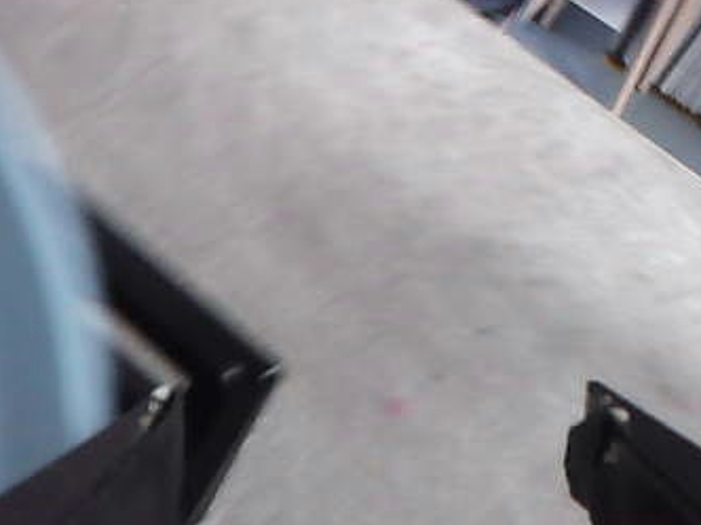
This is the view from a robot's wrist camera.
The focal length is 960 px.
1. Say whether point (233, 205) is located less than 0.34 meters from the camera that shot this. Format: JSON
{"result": false}
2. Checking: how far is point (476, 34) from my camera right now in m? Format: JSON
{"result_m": 0.872}
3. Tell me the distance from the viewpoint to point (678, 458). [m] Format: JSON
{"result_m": 0.105}
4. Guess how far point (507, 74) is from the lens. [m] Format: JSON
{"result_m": 0.832}
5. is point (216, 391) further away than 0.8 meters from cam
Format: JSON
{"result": false}
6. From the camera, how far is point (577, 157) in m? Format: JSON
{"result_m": 0.756}
